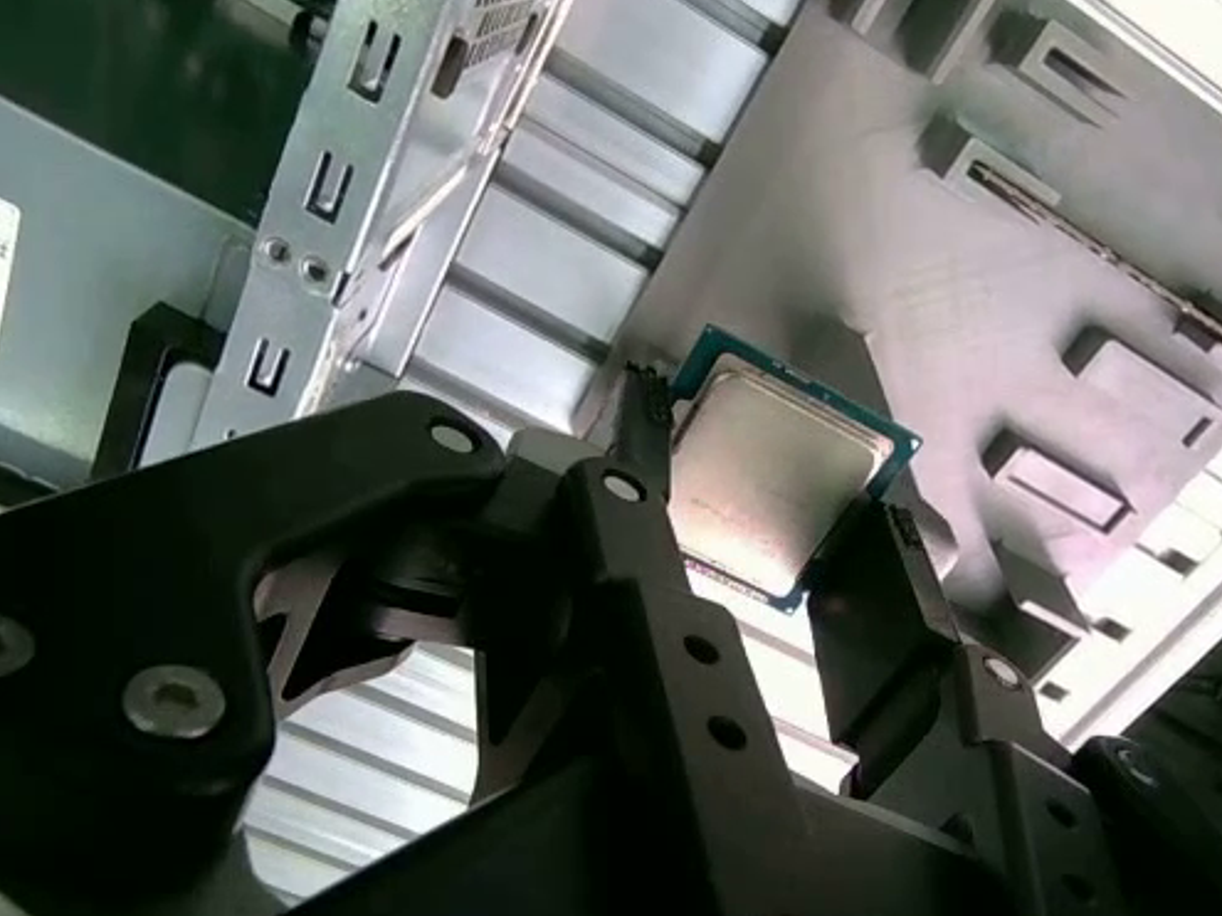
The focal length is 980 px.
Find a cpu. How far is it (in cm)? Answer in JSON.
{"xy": [783, 472], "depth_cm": 15.2}
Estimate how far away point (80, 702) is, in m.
0.07
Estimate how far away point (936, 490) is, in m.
0.38
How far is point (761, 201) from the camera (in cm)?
32.5
